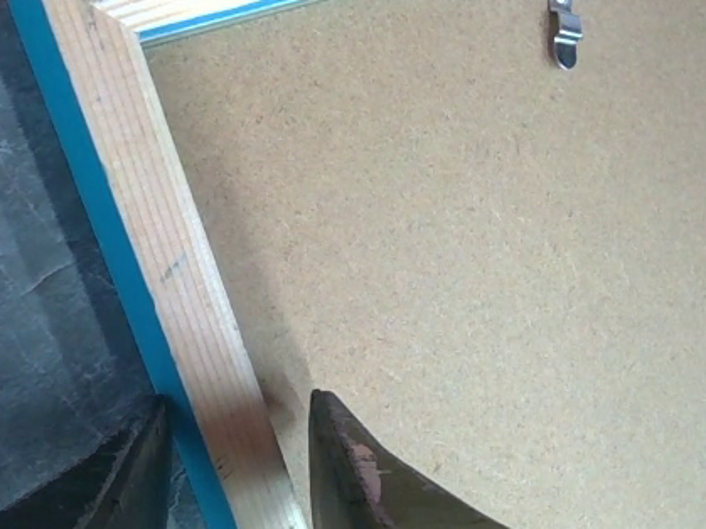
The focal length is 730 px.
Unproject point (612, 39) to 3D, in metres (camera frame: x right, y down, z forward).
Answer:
(0.066, -0.058, 0.207)

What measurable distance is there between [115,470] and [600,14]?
0.172m

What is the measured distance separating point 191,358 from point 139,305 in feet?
0.046

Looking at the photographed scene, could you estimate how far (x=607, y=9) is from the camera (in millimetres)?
205

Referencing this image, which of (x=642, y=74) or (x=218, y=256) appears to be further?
(x=642, y=74)

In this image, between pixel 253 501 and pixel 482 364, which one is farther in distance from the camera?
pixel 482 364

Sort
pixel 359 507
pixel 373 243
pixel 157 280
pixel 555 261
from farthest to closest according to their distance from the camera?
pixel 555 261
pixel 373 243
pixel 157 280
pixel 359 507

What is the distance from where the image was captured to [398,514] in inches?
3.35

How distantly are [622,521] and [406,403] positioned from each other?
0.086 metres

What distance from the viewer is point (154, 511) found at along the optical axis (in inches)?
4.27

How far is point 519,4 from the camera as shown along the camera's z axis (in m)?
0.188

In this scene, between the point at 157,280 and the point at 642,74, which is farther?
the point at 642,74

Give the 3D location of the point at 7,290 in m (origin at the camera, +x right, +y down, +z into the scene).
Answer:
(-0.065, 0.005, 0.130)

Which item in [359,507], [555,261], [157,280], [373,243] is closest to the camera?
[359,507]

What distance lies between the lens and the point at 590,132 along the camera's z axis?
0.663 ft

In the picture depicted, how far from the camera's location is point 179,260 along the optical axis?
0.129 meters

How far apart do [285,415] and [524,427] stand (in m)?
0.070

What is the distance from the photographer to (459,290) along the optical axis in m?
0.178

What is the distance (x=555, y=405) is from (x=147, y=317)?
114 mm

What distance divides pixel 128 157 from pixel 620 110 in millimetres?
140

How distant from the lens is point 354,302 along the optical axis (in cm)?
16.2

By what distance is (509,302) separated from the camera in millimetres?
187

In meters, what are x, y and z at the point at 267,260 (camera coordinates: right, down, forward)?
(-0.018, -0.001, 0.150)
